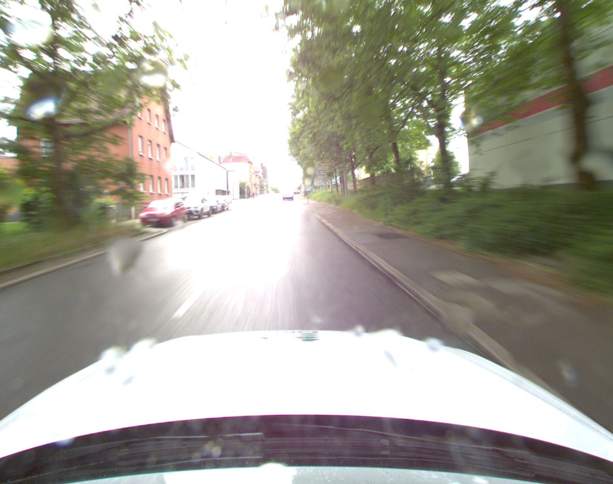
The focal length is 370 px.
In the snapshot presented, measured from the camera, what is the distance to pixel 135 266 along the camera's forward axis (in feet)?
25.7

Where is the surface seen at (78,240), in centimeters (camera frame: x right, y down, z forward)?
(-602, -6, 940)

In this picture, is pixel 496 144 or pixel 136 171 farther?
pixel 496 144

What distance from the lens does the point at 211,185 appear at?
65.1 m

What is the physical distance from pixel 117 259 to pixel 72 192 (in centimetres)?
517

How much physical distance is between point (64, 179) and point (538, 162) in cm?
2167

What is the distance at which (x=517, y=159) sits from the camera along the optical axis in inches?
848

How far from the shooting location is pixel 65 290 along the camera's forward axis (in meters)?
6.06

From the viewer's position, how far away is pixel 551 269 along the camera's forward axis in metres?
6.09

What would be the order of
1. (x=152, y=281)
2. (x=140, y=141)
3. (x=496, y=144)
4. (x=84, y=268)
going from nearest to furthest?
1. (x=152, y=281)
2. (x=84, y=268)
3. (x=496, y=144)
4. (x=140, y=141)

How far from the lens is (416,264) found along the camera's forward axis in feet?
23.9

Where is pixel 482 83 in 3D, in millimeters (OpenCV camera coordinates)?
(2711, -2432, 5575)

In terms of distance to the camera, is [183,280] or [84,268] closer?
[183,280]

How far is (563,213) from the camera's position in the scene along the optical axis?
7.42 metres

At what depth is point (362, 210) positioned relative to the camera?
20155 mm

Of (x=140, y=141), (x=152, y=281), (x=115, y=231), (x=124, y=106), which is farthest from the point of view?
(x=140, y=141)

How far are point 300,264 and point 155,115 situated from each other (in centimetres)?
2967

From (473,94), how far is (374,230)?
24.9 feet

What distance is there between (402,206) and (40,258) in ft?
38.1

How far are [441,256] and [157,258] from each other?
6.42 metres

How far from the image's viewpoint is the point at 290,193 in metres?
69.4

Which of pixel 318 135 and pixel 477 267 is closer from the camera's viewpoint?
pixel 477 267

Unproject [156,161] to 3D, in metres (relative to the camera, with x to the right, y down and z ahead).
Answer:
(-13.50, -7.10, 31.53)
